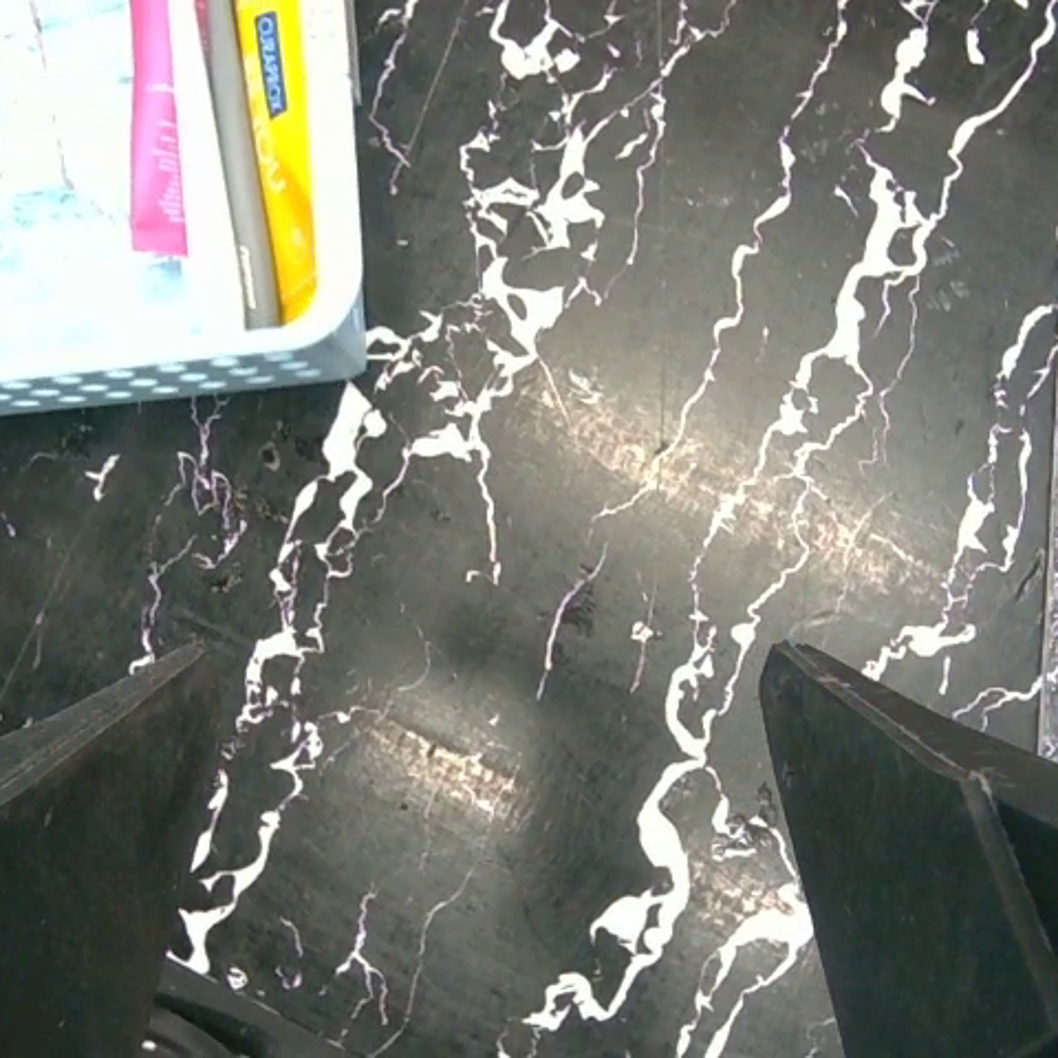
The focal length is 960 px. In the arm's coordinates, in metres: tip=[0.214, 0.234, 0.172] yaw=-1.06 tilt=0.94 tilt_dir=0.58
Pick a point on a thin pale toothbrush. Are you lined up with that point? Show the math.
Thin pale toothbrush: at (252, 239)
Where the gripper would land if lowered straight down: (518, 623)
Error right in the image: about -0.073 m
Error up in the image: about 0.111 m
Image right, in the arm's axes = (cos(yaw), sin(yaw)) = (cos(-1.06), sin(-1.06)) = (0.489, -0.872)
Image up, in the arm's axes = (-sin(yaw), cos(yaw)) = (0.872, 0.489)
Move = error right * image right + error up * image up = -0.073 * (0.489, -0.872) + 0.111 * (0.872, 0.489) = (0.061, 0.118) m
Goal = tip + move = (0.214, 0.234) + (0.061, 0.118) = (0.275, 0.352) m
Length of the move = sqrt(0.061^2 + 0.118^2) = 0.133 m
Lined up (within 0.02 m)? 0.133 >= 0.02, so no
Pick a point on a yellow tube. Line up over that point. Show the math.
Yellow tube: at (276, 131)
Where the gripper would land if lowered straight down: (518, 623)
Error right in the image: about -0.067 m
Error up in the image: about 0.143 m
Image right, in the arm's axes = (cos(yaw), sin(yaw)) = (cos(-1.06), sin(-1.06)) = (0.489, -0.872)
Image up, in the arm's axes = (-sin(yaw), cos(yaw)) = (0.872, 0.489)
Move = error right * image right + error up * image up = -0.067 * (0.489, -0.872) + 0.143 * (0.872, 0.489) = (0.092, 0.128) m
Goal = tip + move = (0.214, 0.234) + (0.092, 0.128) = (0.306, 0.362) m
Length of the move = sqrt(0.092^2 + 0.128^2) = 0.158 m
Lined up before moving (within 0.02 m)? 0.158 >= 0.02, so no
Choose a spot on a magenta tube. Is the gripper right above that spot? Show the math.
Magenta tube: at (155, 122)
Where the gripper would land if lowered straight down: (518, 623)
Error right in the image: about -0.102 m
Error up in the image: about 0.145 m
Image right, in the arm's axes = (cos(yaw), sin(yaw)) = (cos(-1.06), sin(-1.06)) = (0.489, -0.872)
Image up, in the arm's axes = (-sin(yaw), cos(yaw)) = (0.872, 0.489)
Move = error right * image right + error up * image up = -0.102 * (0.489, -0.872) + 0.145 * (0.872, 0.489) = (0.077, 0.160) m
Goal = tip + move = (0.214, 0.234) + (0.077, 0.160) = (0.291, 0.394) m
Length of the move = sqrt(0.077^2 + 0.160^2) = 0.178 m
Lined up (within 0.02 m)? 0.178 >= 0.02, so no
